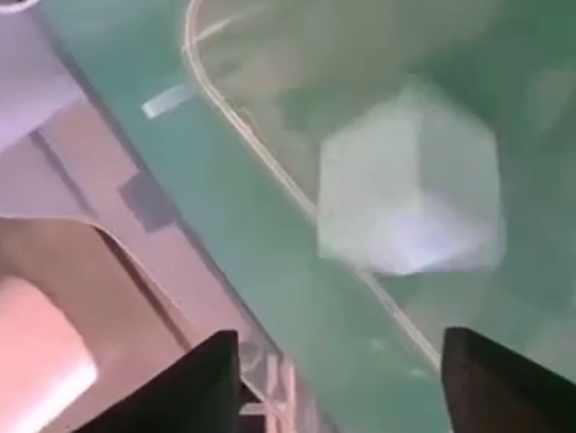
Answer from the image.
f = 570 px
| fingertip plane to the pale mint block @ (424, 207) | 1 inch |
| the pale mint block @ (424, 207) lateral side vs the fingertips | right |
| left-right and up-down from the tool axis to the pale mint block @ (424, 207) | right 2.1 cm, up 2.0 cm |
